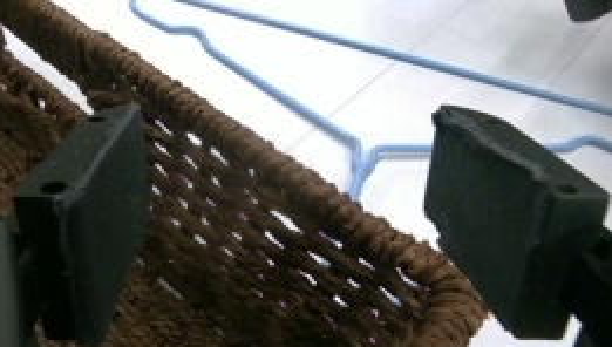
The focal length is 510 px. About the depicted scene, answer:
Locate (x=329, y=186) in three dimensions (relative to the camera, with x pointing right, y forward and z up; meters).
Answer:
(0.006, 0.137, -0.004)

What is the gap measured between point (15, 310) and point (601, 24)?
49.1 centimetres

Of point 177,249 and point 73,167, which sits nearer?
point 73,167

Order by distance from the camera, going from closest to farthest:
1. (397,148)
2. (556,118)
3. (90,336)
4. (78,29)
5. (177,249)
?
1. (90,336)
2. (78,29)
3. (177,249)
4. (397,148)
5. (556,118)

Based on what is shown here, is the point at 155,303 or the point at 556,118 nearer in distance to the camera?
the point at 155,303

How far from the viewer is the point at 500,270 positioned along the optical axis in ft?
0.300

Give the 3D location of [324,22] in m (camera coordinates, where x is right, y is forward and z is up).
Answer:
(0.013, 0.392, 0.114)

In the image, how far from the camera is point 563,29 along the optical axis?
1.410 ft

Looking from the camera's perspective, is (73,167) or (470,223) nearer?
(73,167)

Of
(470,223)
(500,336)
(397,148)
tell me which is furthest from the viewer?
(397,148)

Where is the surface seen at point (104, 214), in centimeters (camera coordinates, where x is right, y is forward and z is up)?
(-3.5, 8.5, -0.7)

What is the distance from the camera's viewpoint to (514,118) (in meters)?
0.352

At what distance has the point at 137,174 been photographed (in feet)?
0.339

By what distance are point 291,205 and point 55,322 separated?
0.252 feet

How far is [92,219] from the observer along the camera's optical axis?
7.9cm

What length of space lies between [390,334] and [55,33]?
15.6cm

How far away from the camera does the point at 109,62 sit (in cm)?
17.0

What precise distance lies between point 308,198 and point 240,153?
0.026 m

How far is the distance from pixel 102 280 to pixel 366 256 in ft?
0.239

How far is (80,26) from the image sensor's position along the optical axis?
176mm

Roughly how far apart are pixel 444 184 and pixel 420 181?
196mm

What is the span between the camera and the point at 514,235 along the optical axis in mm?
88

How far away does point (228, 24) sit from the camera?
372mm
